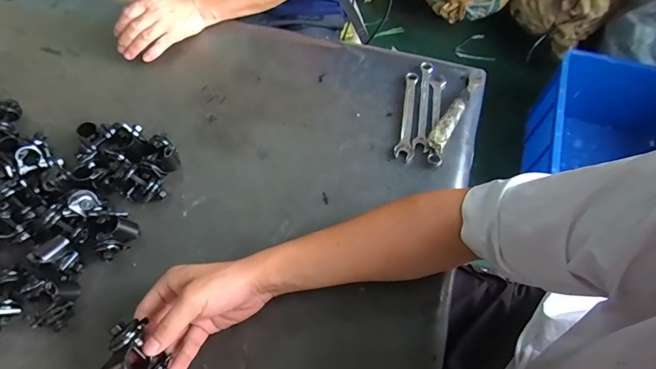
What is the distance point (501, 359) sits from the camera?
0.53 meters

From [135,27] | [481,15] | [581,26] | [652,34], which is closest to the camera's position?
[135,27]

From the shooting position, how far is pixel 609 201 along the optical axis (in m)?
0.26

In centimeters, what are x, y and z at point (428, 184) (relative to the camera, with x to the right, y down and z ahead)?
(13.5, 0.0, 48.6)

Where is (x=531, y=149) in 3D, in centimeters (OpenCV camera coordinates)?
(71.4, -12.3, 127.5)

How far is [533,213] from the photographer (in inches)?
12.41

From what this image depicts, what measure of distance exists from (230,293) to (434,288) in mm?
233

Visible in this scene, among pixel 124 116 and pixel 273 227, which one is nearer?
pixel 273 227

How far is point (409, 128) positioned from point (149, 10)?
0.45 m

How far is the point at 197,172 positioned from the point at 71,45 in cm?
36.5

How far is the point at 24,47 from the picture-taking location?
2.058ft

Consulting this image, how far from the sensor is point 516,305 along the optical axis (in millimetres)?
533

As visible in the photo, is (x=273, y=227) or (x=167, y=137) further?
(x=167, y=137)

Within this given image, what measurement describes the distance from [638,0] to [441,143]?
1045 millimetres

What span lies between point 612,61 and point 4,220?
1.52 meters

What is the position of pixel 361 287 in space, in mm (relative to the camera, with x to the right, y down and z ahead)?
(39, 119, 420)

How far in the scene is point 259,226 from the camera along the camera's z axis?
46.8cm

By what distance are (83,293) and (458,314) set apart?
52.3cm

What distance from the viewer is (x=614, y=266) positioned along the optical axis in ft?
0.85

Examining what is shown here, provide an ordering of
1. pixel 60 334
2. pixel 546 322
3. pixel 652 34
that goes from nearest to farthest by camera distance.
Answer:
pixel 60 334
pixel 546 322
pixel 652 34

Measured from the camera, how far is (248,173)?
0.50m

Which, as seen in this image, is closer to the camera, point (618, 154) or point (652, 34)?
point (652, 34)

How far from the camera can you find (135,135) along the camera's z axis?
1.671 feet
